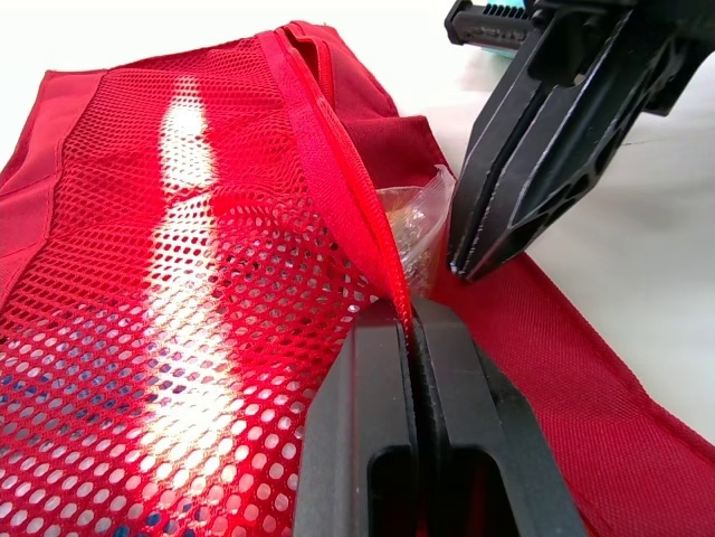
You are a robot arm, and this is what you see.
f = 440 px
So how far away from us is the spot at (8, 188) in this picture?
18.5cm
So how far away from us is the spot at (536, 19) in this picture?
11.8cm
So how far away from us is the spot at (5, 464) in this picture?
10.1cm
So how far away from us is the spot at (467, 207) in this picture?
11.3cm
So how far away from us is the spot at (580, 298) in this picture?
11.8cm
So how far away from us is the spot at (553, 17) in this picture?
11.1cm
